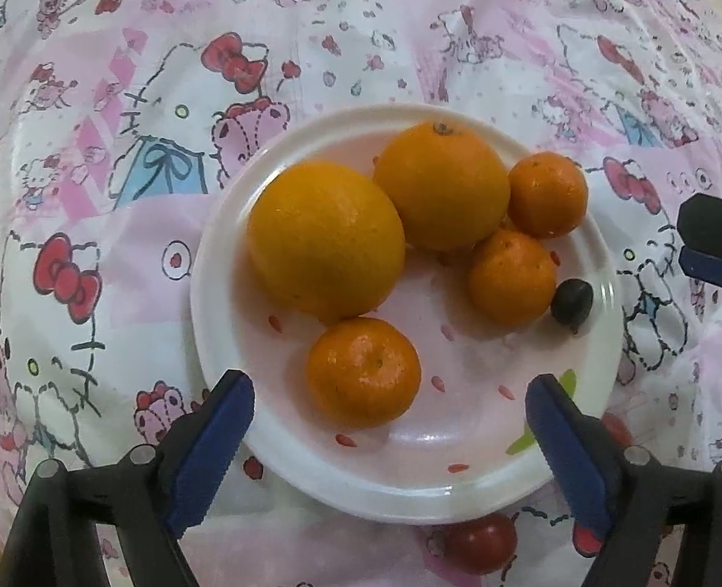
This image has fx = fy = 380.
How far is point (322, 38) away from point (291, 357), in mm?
Roughly 188 millimetres.
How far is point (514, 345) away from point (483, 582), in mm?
Roughly 123 millimetres.
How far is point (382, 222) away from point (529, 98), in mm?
Roughly 165 millimetres.
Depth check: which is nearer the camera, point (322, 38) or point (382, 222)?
That's point (382, 222).
